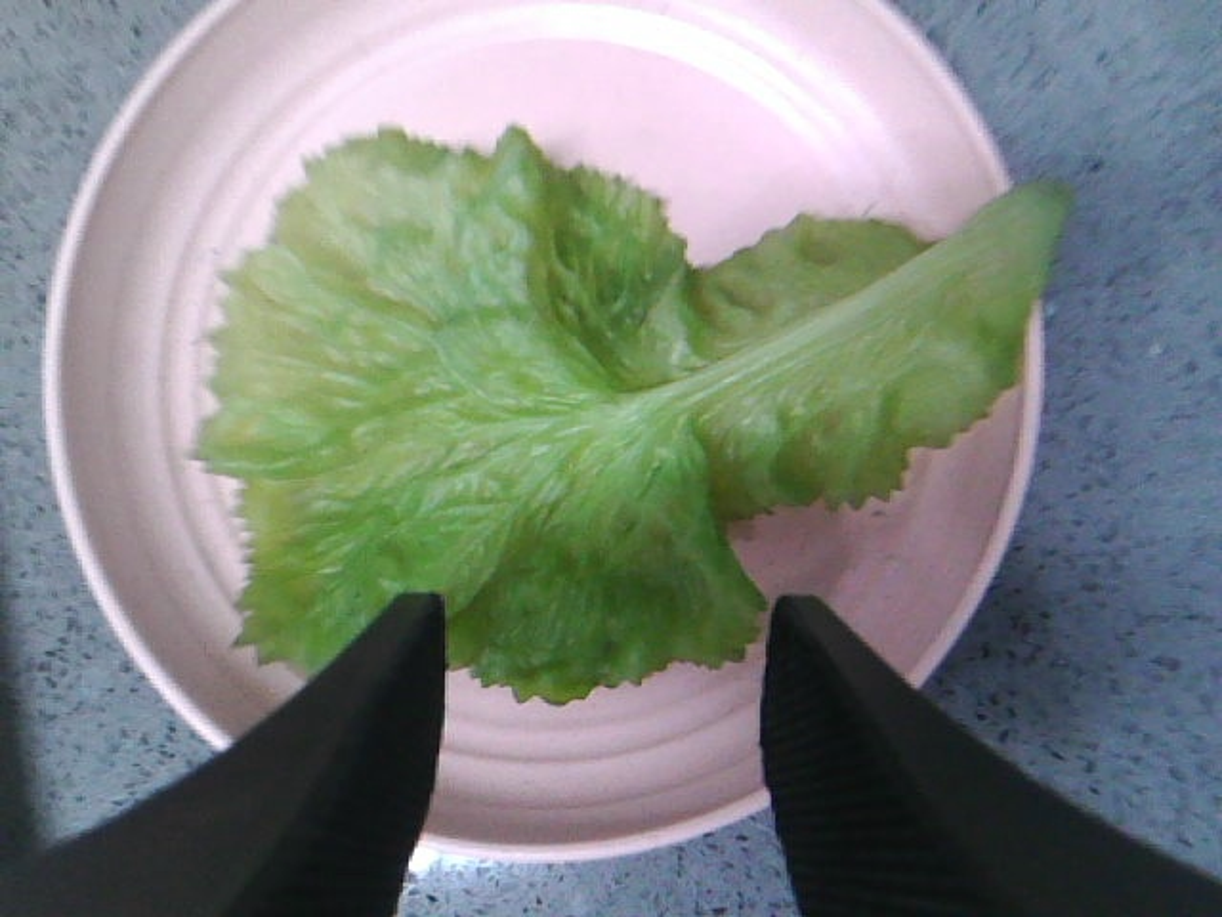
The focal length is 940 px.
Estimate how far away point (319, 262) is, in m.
0.20
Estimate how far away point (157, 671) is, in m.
0.18
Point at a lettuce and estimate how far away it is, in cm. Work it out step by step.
Position in the image: (493, 402)
Edges: (213, 382), (906, 454)
Apparent size = sqrt((906 - 213)^2 + (454 - 382)^2) = 697 px
True size ≈ 14.4 cm
Distance = focal length * true size / apparent size = 940 * 14.4 / 697 = 19.4 cm
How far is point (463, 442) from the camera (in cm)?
18.8
